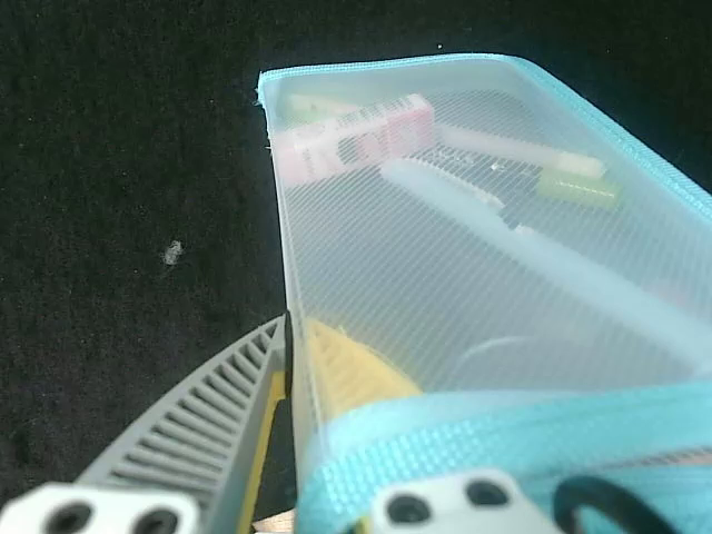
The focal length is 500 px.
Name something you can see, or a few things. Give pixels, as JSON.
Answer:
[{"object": "pink eraser", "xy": [354, 136]}]

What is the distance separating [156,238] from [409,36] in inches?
5.91

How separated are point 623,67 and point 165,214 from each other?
0.226 metres

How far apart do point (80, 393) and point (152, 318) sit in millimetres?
53

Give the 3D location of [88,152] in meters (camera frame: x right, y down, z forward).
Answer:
(-0.116, -0.049, 0.232)

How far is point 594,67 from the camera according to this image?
9.32 inches

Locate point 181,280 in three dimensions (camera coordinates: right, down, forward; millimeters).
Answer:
(-78, 10, 244)

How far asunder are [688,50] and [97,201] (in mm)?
287

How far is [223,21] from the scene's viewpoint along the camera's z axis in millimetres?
225

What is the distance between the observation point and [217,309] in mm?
247

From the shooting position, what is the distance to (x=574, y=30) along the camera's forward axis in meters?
0.234

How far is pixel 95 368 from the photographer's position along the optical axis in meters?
0.250

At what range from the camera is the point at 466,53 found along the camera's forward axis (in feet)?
0.757

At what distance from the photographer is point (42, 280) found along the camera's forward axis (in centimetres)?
24.2

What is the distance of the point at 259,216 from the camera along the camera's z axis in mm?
240
